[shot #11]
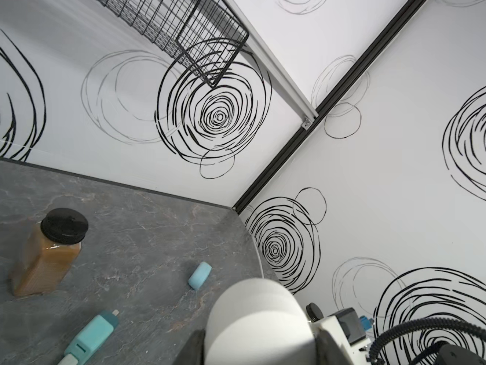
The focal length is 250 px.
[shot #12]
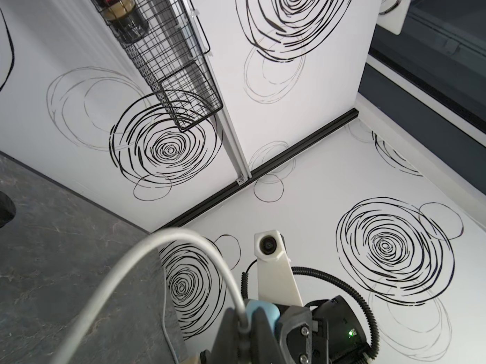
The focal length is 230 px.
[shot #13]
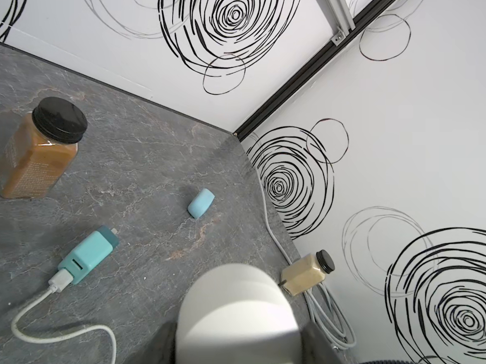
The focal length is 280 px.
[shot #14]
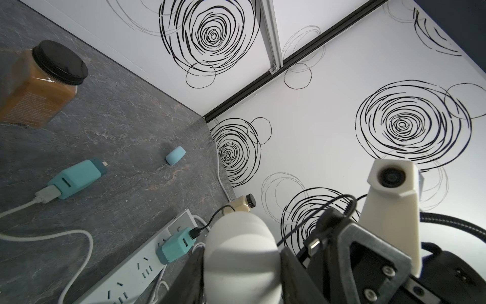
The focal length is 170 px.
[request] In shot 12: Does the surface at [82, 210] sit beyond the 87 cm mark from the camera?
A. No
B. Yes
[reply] A
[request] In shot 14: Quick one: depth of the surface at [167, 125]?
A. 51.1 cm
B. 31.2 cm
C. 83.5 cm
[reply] A
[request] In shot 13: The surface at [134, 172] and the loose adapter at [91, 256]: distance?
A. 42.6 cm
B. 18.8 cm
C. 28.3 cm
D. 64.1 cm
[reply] B
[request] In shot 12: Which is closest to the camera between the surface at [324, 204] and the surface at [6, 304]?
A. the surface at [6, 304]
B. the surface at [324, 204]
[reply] A
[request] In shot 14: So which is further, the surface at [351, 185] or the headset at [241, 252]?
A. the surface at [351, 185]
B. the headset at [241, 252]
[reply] A
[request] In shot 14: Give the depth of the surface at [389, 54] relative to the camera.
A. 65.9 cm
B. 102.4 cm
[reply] A
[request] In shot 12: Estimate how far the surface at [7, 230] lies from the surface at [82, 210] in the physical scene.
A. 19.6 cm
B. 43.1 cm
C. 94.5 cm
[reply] A
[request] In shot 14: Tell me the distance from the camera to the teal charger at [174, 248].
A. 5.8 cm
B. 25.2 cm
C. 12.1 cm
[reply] B
